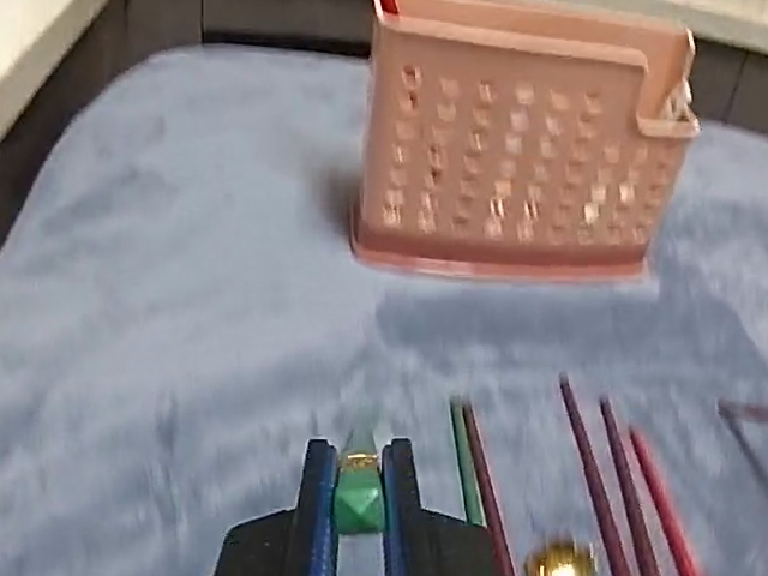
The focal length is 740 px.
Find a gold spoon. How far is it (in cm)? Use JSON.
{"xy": [565, 564], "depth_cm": 26.9}
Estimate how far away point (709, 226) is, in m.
0.484
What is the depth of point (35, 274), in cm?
39.0
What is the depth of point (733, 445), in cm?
33.1
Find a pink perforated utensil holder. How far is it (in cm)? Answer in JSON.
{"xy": [521, 156], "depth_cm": 37.7}
